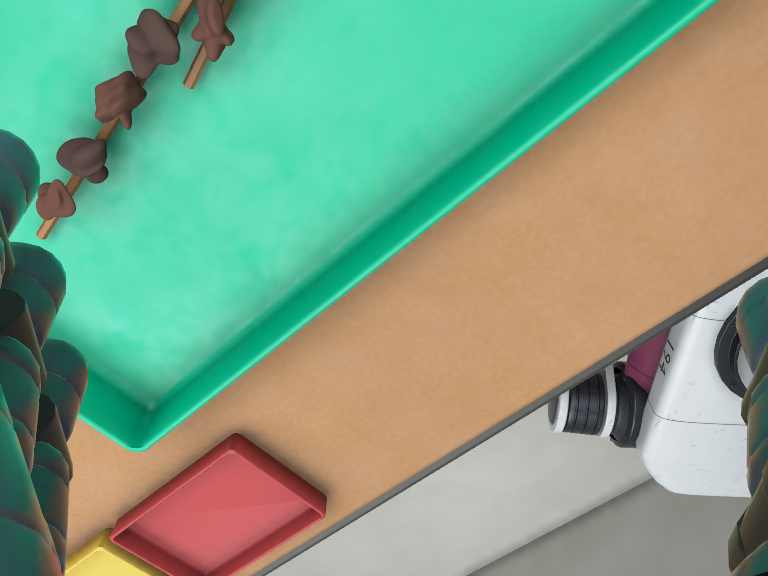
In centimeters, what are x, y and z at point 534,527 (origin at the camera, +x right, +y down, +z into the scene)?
(40.6, 64.7, 184.0)

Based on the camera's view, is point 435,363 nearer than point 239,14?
No

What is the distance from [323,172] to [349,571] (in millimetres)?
1755

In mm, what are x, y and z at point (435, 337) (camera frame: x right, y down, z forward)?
(39, 37, 512)

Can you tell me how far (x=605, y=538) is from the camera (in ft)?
5.617

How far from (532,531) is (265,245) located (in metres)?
1.619

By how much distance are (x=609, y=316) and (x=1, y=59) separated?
0.432 metres

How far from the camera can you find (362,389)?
21.28 inches

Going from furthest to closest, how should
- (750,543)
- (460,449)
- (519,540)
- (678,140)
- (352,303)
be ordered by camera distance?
(519,540), (460,449), (352,303), (678,140), (750,543)

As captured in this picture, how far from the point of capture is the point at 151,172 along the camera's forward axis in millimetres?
438

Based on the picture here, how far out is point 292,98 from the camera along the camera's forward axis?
0.412 m

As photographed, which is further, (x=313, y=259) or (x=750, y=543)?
(x=313, y=259)

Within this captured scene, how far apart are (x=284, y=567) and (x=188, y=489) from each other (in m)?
1.485

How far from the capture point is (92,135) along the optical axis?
42.6 cm

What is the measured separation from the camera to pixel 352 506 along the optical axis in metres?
0.614

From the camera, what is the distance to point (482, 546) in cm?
188.5

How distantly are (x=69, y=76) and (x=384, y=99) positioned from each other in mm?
188

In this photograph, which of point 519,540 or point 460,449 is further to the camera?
point 519,540

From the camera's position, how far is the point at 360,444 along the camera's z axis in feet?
1.879

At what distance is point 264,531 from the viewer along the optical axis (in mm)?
630

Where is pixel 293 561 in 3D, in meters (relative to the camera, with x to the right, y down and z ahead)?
(-0.256, 0.775, 1.929)

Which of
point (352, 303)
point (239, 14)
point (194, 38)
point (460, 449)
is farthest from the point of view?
point (460, 449)

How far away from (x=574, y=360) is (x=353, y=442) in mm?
193
